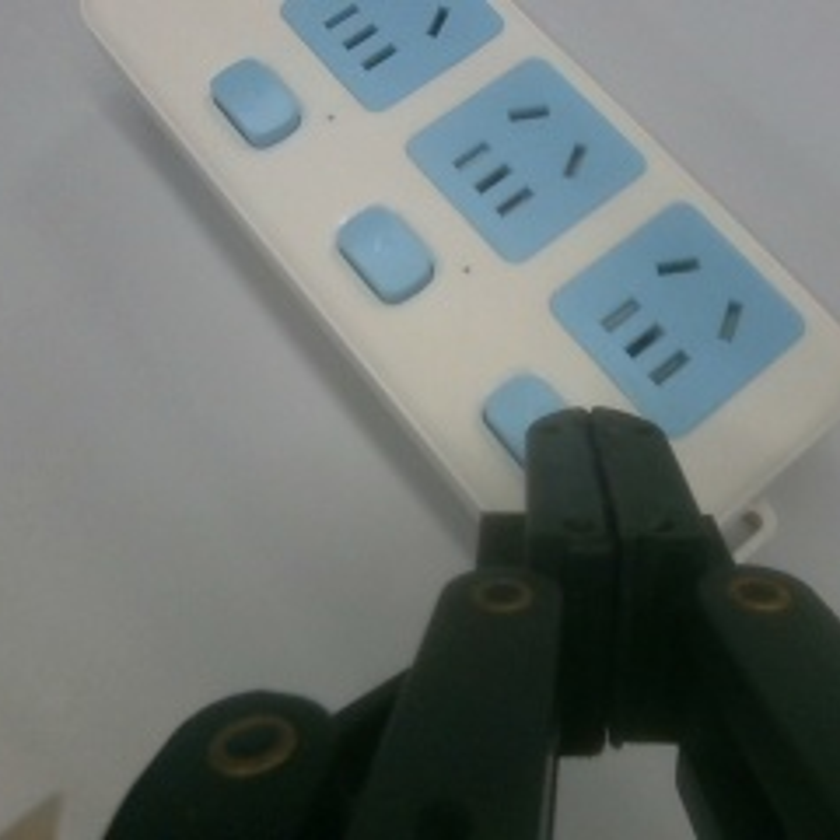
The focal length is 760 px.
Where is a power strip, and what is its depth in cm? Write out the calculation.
Location: (530, 274)
Opposite edges: (347, 347), (602, 92)
Apparent span = sqrt((602 - 347)**2 + (347 - 92)**2) = 361 px
True span ~ 7.0 cm
Distance from the camera = focal length * true span / apparent span = 760 * 7.0 / 361 = 14.7 cm
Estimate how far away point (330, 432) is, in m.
0.16
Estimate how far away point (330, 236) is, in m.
0.14
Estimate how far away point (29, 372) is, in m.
0.16
